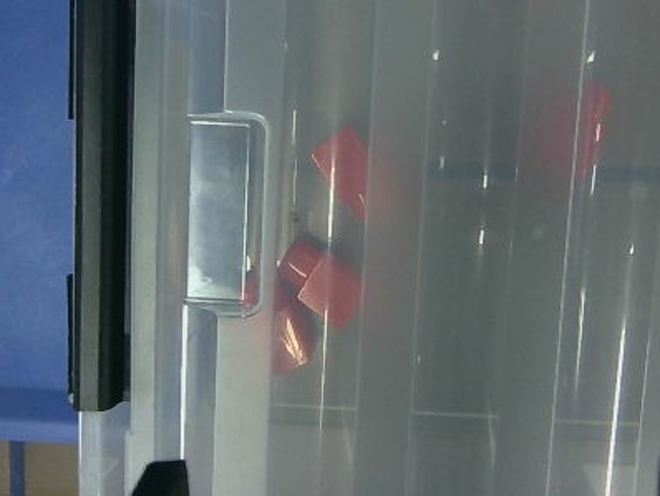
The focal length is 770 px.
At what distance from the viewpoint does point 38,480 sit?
53.4 centimetres

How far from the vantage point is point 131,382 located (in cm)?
33.1

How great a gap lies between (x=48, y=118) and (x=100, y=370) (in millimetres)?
224

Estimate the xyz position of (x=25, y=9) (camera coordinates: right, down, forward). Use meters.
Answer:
(-0.188, -0.147, 0.473)

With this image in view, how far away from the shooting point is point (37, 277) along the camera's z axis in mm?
505

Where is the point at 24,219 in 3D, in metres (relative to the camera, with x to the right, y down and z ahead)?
(-0.195, -0.018, 0.498)

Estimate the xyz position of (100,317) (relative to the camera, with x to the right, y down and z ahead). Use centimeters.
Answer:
(-9.4, 2.8, 32.2)

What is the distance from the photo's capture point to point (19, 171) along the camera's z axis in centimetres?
49.3

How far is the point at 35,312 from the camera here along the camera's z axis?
20.04 inches

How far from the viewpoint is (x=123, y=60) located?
307 mm

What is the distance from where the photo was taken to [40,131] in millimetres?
487

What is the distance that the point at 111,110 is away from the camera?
0.309 m

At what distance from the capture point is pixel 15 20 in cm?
47.5
